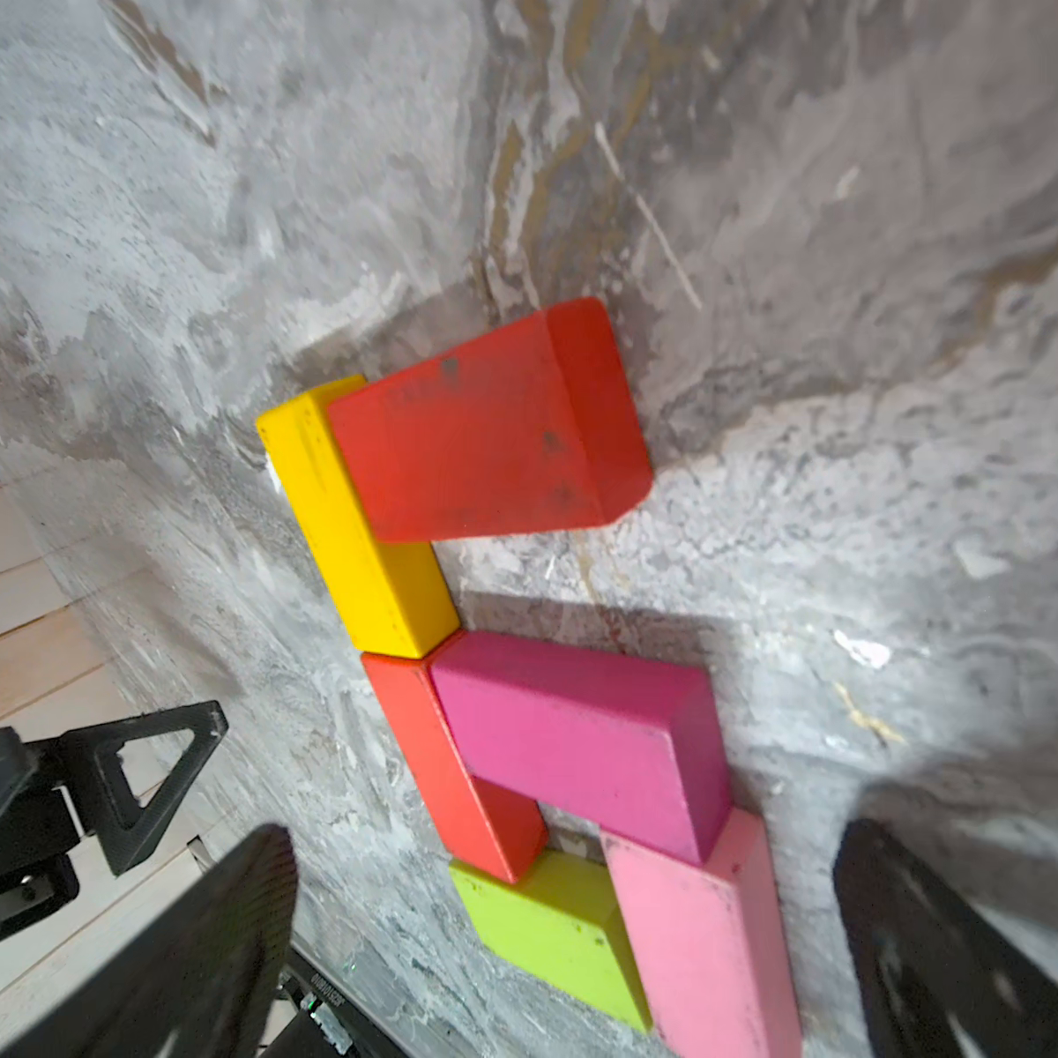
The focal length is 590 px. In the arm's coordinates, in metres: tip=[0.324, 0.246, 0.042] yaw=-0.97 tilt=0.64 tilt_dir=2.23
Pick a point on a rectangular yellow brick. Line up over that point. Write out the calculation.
Rectangular yellow brick: at (389, 592)
Spot straight below the gripper: (626, 789)
Error right in the picture: about -0.063 m
Error up in the picture: about 0.013 m
Picture right, in the arm's axes = (cos(yaw), sin(yaw)) = (cos(-0.97), sin(-0.97)) = (0.565, -0.825)
Picture up, in the arm's axes = (-sin(yaw), cos(yaw)) = (0.825, 0.565)
Move = error right * picture right + error up * picture up = -0.063 * (0.565, -0.825) + 0.013 * (0.825, 0.565) = (-0.025, 0.059) m
Goal = tip + move = (0.324, 0.246) + (-0.025, 0.059) = (0.299, 0.305) m
Length of the move = sqrt((-0.025)^2 + 0.059^2) = 0.064 m
Lined up to begin with (within 0.02 m)? 0.064 >= 0.02, so no
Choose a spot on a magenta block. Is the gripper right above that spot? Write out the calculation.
Magenta block: at (589, 729)
Spot straight below the gripper: (626, 789)
Error right in the picture: about -0.009 m
Error up in the picture: about 0.008 m
Picture right, in the arm's axes = (cos(yaw), sin(yaw)) = (cos(-0.97), sin(-0.97)) = (0.565, -0.825)
Picture up, in the arm's axes = (-sin(yaw), cos(yaw)) = (0.825, 0.565)
Move = error right * picture right + error up * picture up = -0.009 * (0.565, -0.825) + 0.008 * (0.825, 0.565) = (0.002, 0.012) m
Goal = tip + move = (0.324, 0.246) + (0.002, 0.012) = (0.326, 0.258) m
Length of the move = sqrt(0.002^2 + 0.012^2) = 0.012 m
Lined up (within 0.02 m)? 0.012 < 0.02, so yes
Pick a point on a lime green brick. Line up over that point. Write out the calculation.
Lime green brick: at (547, 923)
Spot straight below the gripper: (626, 789)
Error right in the picture: about -0.021 m
Error up in the picture: about -0.064 m
Picture right, in the arm's axes = (cos(yaw), sin(yaw)) = (cos(-0.97), sin(-0.97)) = (0.565, -0.825)
Picture up, in the arm's axes = (-sin(yaw), cos(yaw)) = (0.825, 0.565)
Move = error right * picture right + error up * picture up = -0.021 * (0.565, -0.825) + (-0.064) * (0.825, 0.565) = (-0.065, -0.019) m
Goal = tip + move = (0.324, 0.246) + (-0.065, -0.019) = (0.259, 0.227) m
Length of the move = sqrt((-0.065)^2 + (-0.019)^2) = 0.068 m
Lined up to begin with (within 0.02 m)? 0.068 >= 0.02, so no
